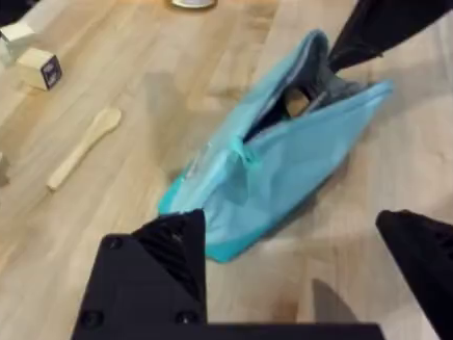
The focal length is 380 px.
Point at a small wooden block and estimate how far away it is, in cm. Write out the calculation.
Position in the image: (37, 63)
Opposite edges: (26, 81), (53, 54)
Size in the image = √((53 - 26)² + (81 - 54)²) = 38 px
Physical size ≈ 4.3 cm
Distance = focal length × physical size / size in the image = 380 × 4.3 / 38 = 43.0 cm
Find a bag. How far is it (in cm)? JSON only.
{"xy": [273, 152], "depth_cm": 26.1}
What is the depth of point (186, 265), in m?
0.15
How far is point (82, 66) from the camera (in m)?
0.44
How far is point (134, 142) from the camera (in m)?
0.38
